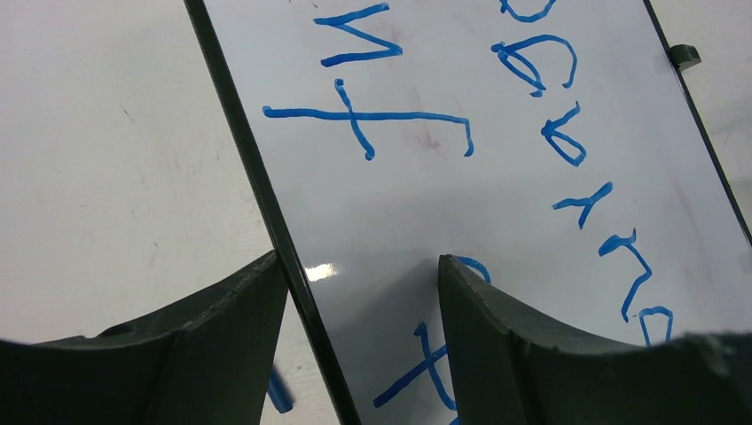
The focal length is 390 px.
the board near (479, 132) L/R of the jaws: right
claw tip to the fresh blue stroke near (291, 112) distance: 6 cm
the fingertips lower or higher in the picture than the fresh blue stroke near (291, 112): lower
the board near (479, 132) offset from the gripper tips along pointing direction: 6 cm
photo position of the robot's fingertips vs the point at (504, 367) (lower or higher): higher
